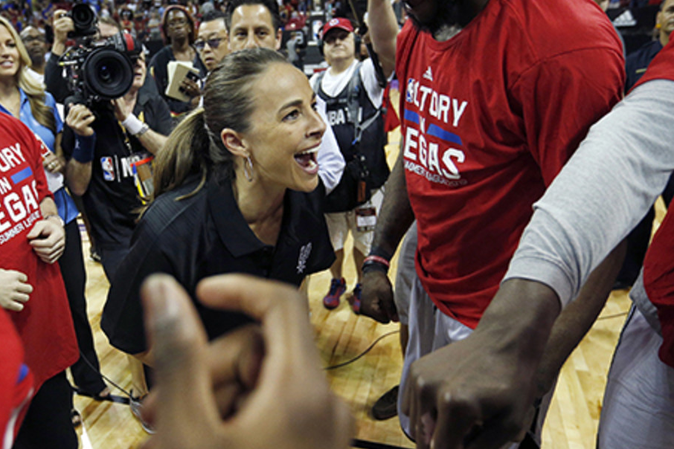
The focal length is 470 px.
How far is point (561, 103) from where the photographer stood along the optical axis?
108cm

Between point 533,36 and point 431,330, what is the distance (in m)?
1.10

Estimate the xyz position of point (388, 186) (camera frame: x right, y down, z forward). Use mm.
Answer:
(211, -158, 1948)

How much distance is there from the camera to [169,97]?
329 centimetres

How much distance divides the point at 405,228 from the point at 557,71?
0.89 metres

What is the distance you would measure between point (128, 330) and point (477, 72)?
1.28 metres

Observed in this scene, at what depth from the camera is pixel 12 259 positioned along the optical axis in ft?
4.95

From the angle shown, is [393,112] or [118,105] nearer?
[118,105]

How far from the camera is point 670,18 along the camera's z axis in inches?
138

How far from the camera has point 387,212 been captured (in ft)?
6.20

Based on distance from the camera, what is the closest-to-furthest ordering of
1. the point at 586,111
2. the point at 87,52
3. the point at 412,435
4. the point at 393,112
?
the point at 412,435 < the point at 586,111 < the point at 87,52 < the point at 393,112

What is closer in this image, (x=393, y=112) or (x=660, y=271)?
(x=660, y=271)

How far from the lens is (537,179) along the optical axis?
1.33m

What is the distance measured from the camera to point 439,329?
1669 millimetres

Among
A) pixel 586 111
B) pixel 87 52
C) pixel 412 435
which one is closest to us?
pixel 412 435

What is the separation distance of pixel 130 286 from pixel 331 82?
2.17 m

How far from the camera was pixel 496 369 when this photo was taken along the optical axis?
1.91 ft

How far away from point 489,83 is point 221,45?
108 inches

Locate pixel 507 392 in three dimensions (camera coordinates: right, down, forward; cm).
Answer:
(20, 20, 57)

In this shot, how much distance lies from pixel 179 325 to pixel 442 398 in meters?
0.34

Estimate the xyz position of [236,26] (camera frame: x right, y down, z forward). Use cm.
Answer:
(-64, -126, 295)

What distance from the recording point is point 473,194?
55.0 inches

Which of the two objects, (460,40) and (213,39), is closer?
(460,40)
